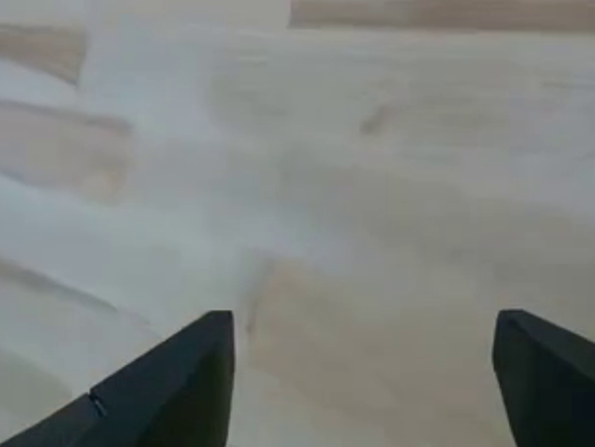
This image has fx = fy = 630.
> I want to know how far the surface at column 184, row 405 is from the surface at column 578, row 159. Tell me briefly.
Around 14.8 centimetres.
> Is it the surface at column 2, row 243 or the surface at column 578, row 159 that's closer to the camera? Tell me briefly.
Should be the surface at column 578, row 159.
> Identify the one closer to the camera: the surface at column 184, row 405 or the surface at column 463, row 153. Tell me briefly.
The nearer one is the surface at column 184, row 405.
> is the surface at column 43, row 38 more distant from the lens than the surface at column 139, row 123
Yes
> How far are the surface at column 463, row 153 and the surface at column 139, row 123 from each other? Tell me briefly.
I'd say 15.9 centimetres.
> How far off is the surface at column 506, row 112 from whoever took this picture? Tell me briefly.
The depth is 19.7 centimetres.
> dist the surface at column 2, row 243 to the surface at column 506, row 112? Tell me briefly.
roughly 28.3 centimetres
